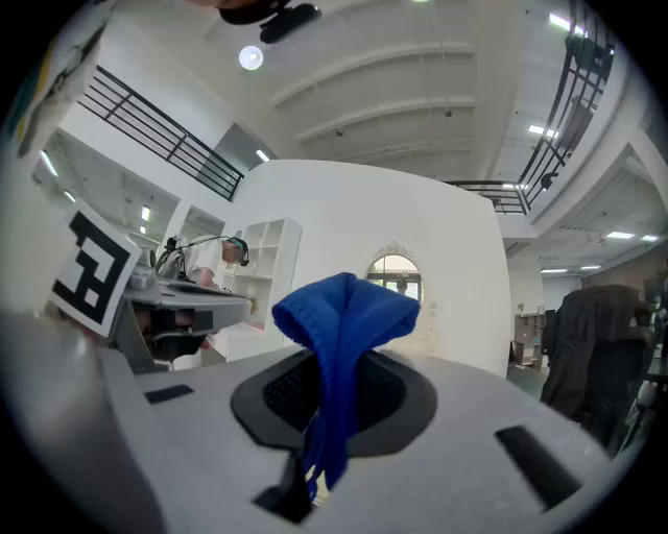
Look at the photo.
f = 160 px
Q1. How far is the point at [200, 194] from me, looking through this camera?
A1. 7.8 feet

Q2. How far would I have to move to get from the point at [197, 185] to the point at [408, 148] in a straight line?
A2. 17.8 feet

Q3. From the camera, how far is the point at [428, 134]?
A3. 10.7 feet

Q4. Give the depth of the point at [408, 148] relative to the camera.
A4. 12.6 feet

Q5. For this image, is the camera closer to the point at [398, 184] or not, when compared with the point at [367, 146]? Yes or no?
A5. yes

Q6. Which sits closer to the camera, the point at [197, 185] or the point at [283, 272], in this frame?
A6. the point at [283, 272]

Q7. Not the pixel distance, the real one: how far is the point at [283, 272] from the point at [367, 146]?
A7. 15.7 feet

